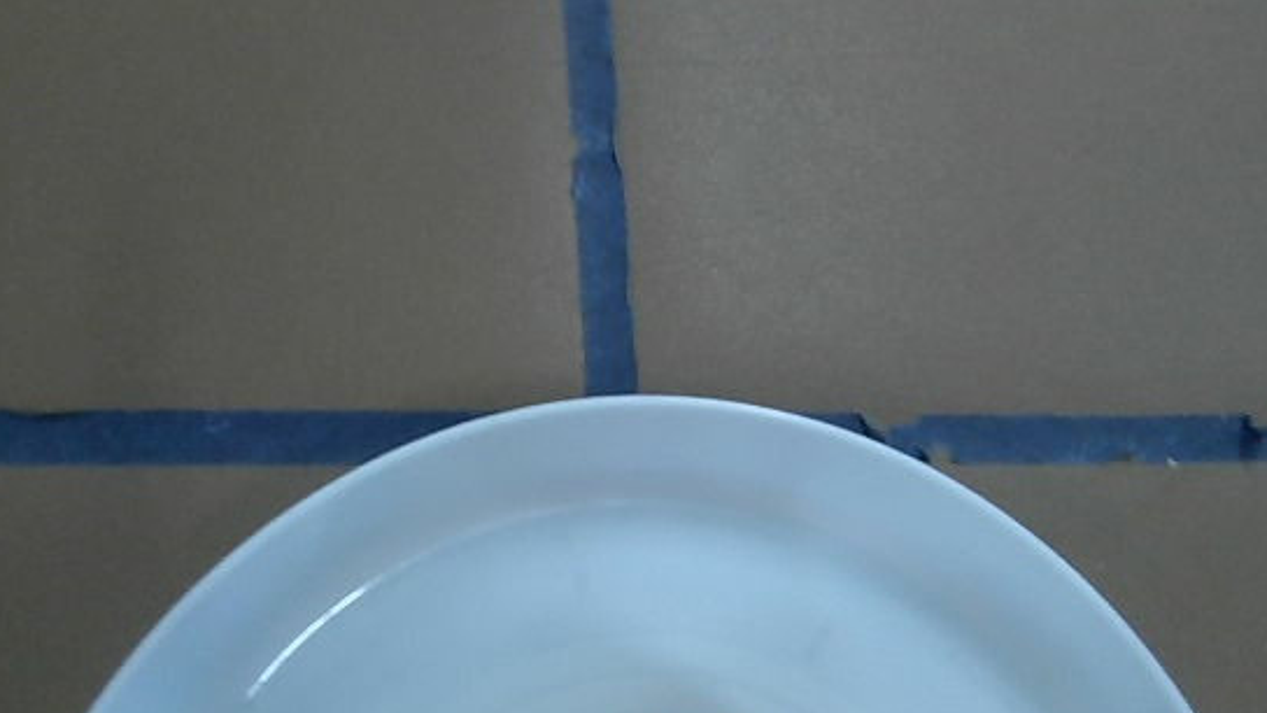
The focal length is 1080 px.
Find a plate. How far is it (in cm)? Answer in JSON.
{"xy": [546, 581], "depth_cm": 17.7}
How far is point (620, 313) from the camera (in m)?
0.202
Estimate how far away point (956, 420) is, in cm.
20.4
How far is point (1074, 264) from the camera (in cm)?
21.9
